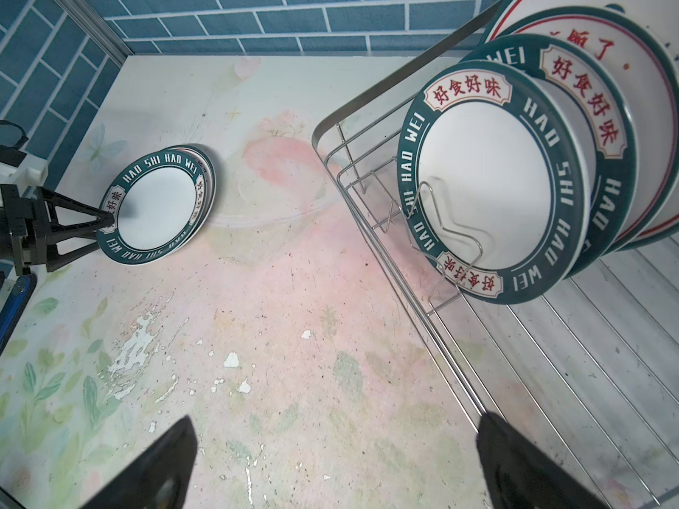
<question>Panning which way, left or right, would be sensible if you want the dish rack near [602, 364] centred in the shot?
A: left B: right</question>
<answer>B: right</answer>
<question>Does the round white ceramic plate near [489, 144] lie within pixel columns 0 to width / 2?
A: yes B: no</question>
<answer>B: no</answer>
